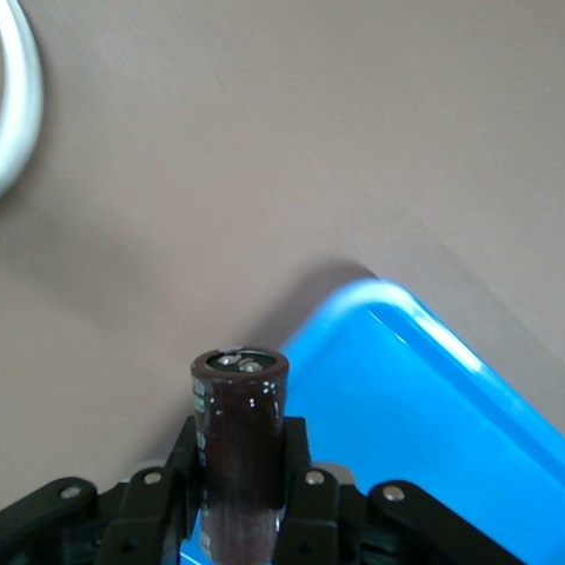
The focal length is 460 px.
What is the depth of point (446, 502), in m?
0.337
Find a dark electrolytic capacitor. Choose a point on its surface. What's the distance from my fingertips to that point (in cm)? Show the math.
Where the fingertips would meet: at (244, 459), depth ~ 16.4 cm
Dark electrolytic capacitor: at (239, 383), depth ~ 12.3 cm
Forward = object depth - fingertip depth = 12.3 - 16.4 = -4.1 cm
Right of the fingertips ~ 0.1 cm
Down from the fingertips ~ -3.6 cm
Total distance = sqrt(forward**2 + right**2 + down**2) = sqrt((-4.1)**2 + 0.1**2 + (-3.6)**2) = 5.5 cm
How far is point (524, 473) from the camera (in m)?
0.340
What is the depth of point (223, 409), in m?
0.124
